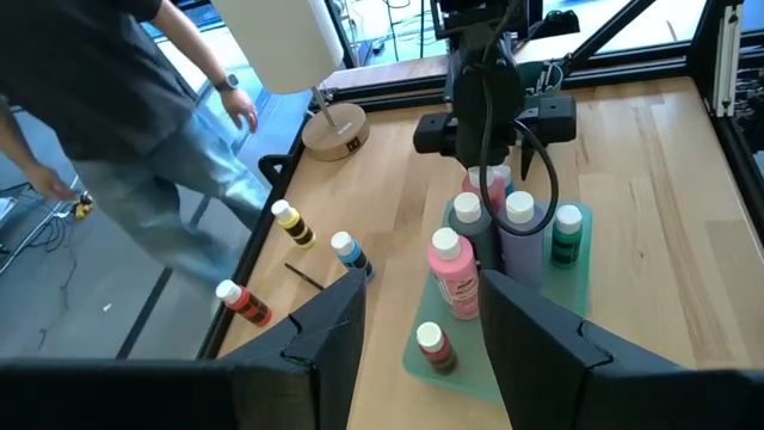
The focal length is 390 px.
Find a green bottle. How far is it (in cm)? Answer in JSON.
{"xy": [565, 237], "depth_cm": 45.1}
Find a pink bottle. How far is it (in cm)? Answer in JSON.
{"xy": [454, 277], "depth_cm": 41.5}
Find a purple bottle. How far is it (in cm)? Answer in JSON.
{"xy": [523, 244], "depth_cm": 41.6}
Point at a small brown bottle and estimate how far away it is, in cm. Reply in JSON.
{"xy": [435, 350], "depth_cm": 41.4}
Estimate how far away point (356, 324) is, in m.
0.087
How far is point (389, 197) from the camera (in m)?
0.676
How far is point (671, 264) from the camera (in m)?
0.472
